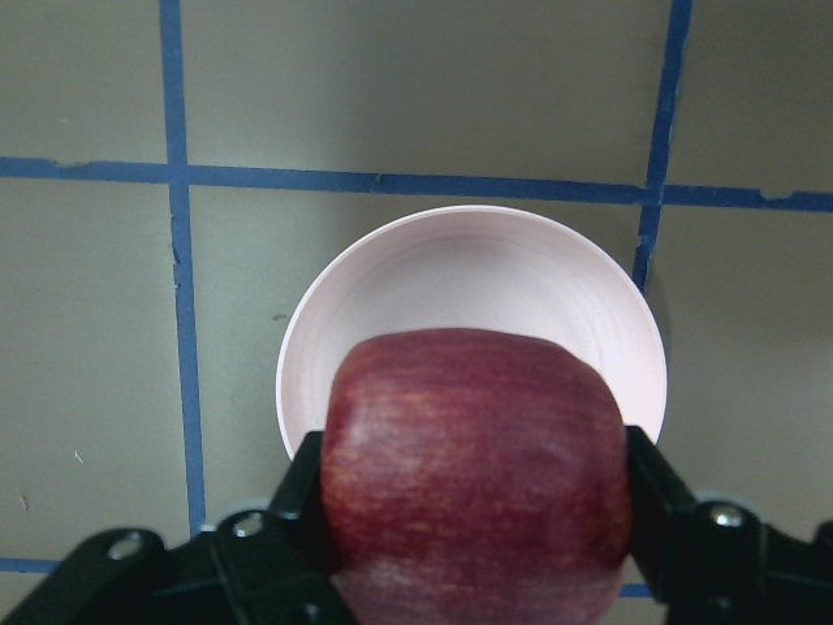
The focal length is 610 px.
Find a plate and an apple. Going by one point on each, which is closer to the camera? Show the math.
Plate: pixel (490, 267), depth ≈ 31.2 cm
Apple: pixel (475, 498), depth ≈ 11.8 cm
Compare the depths: 11.8 < 31.2
Closer: apple
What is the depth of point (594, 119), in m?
0.300
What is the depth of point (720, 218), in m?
0.312
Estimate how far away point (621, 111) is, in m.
0.299
